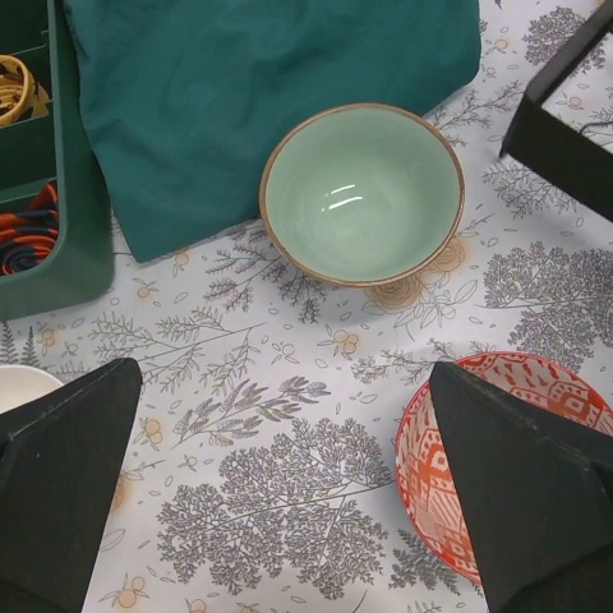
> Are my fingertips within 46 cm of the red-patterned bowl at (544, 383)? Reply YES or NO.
YES
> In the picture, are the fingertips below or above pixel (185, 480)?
above
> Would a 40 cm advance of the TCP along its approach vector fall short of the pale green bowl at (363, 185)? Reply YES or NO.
NO
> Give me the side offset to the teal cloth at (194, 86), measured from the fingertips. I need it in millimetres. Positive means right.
-68
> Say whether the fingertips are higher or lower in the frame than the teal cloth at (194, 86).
lower
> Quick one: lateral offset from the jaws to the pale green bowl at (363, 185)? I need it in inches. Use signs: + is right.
2
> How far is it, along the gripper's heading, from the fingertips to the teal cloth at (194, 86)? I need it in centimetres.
27
